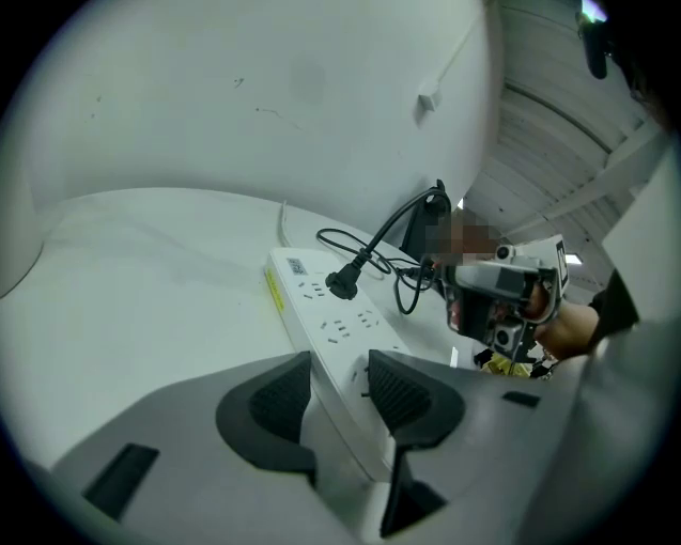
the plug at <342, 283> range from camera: 5.4 in
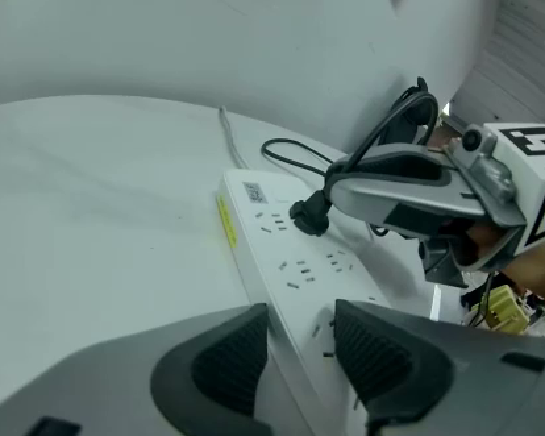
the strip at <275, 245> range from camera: 5.4 in
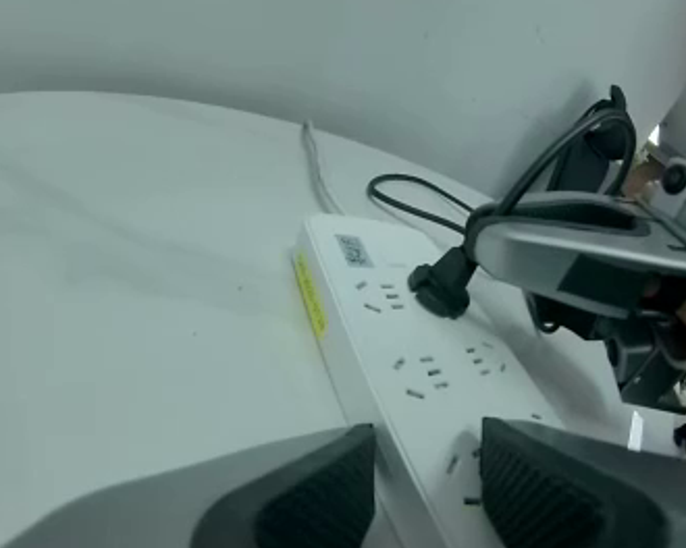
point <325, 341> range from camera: 5.8 in
